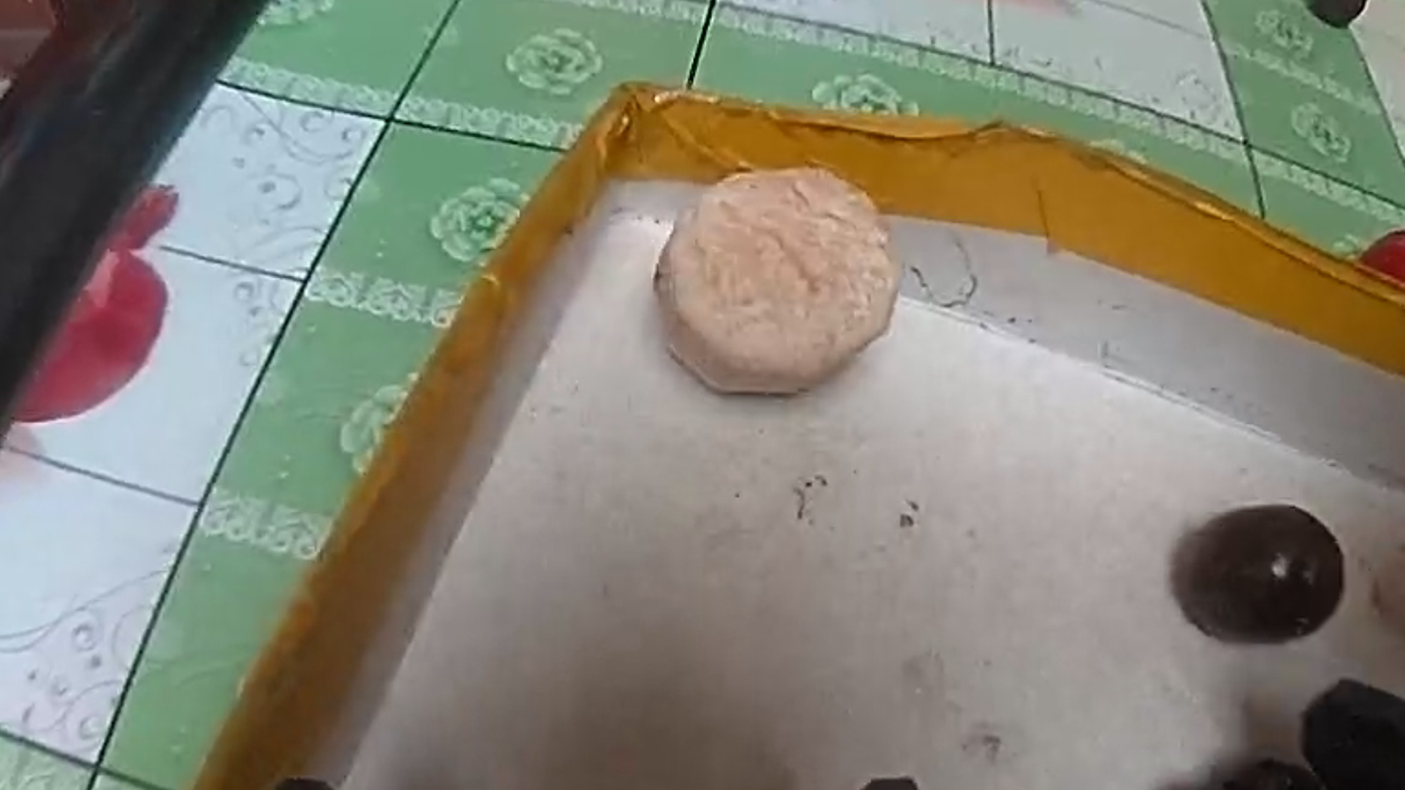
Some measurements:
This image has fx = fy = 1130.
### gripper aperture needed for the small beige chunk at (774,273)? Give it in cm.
3.7 centimeters

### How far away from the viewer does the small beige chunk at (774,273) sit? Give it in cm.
16.5 centimeters

